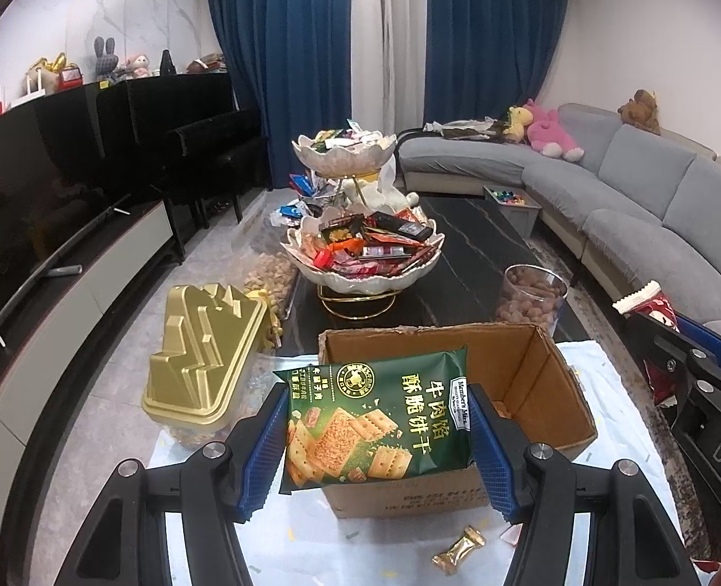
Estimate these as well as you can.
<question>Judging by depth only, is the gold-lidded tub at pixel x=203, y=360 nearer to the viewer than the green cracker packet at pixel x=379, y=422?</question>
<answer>Nope.</answer>
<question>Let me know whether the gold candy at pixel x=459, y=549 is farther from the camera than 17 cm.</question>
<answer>Yep.</answer>
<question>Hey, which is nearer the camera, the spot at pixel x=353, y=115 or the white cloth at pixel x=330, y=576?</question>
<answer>white cloth at pixel x=330, y=576</answer>
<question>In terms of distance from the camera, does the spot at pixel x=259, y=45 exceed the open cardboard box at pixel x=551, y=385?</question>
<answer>Yep.</answer>
